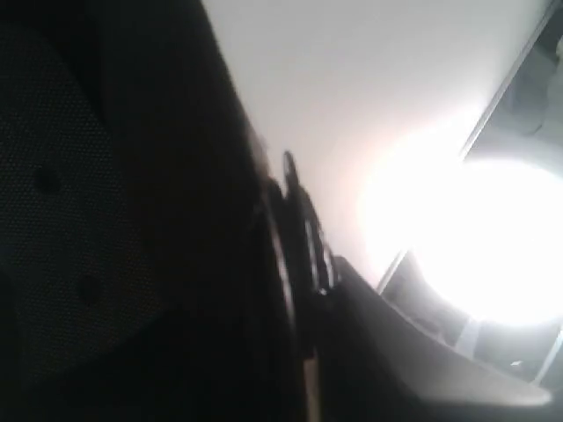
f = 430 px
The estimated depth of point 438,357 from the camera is 69mm.
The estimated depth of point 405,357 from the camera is 68mm.
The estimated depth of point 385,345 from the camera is 72mm.
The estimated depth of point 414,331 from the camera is 79mm.
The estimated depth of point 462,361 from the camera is 67mm.
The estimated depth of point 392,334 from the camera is 77mm.
